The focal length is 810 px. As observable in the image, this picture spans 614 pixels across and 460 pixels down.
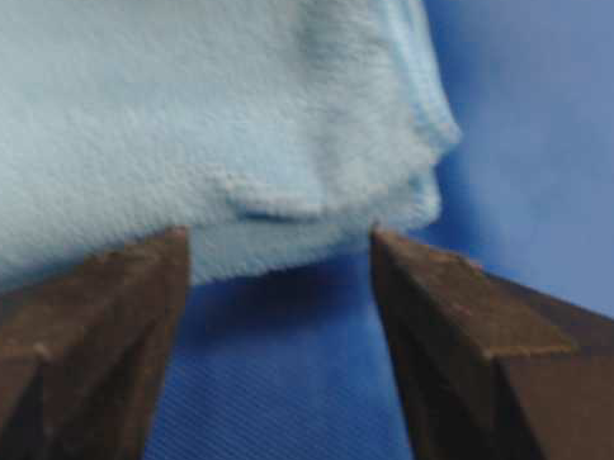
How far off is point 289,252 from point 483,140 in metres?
0.05

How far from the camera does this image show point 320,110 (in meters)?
0.18

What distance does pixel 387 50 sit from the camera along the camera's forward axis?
17.9 cm

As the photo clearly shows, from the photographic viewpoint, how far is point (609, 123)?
18.7 centimetres

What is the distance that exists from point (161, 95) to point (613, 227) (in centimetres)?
10.4

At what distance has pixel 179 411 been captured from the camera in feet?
0.56

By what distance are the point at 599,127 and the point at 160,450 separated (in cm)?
12.1

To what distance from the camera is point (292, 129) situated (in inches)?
6.95

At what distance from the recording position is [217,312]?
178mm

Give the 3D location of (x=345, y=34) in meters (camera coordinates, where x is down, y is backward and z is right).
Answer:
(-0.043, -0.177, 0.009)

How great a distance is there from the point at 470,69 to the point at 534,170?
1.11 inches

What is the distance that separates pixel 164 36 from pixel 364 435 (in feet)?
0.31

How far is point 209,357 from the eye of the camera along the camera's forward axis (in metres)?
0.17

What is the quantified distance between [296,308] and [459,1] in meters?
0.08

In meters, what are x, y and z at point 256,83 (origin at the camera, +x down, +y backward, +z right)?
(-0.032, -0.177, -0.011)

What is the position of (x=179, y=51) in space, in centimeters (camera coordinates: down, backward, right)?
(-3.9, -17.6, -2.8)

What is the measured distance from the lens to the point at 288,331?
0.17 metres

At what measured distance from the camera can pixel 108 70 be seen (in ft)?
0.57
